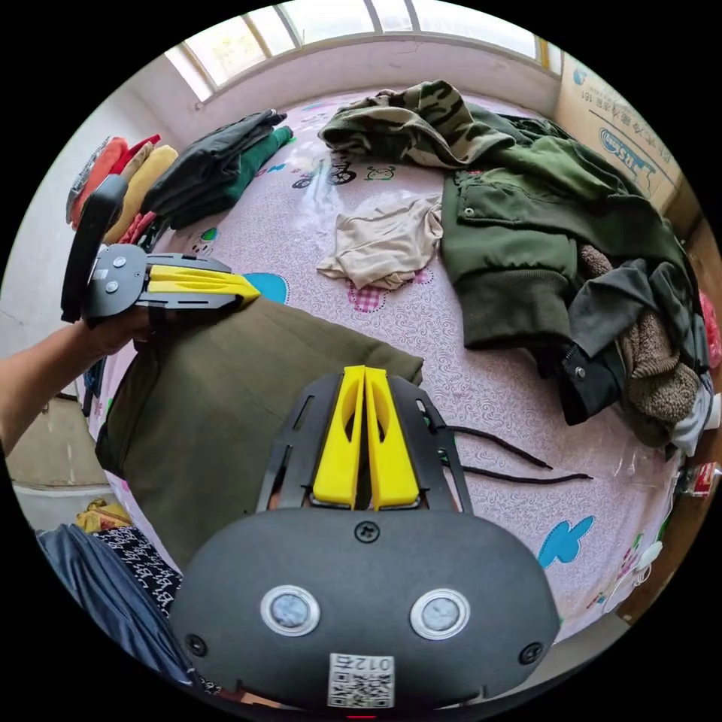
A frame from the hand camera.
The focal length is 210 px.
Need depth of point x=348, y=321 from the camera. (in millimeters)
about 262 mm
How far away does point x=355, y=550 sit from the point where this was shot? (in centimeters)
about 4.0 cm
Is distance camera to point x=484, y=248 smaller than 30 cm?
yes
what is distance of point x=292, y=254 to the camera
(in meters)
about 0.304 m
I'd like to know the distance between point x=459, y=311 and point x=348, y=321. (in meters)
about 0.140 m
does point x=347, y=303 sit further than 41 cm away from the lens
no
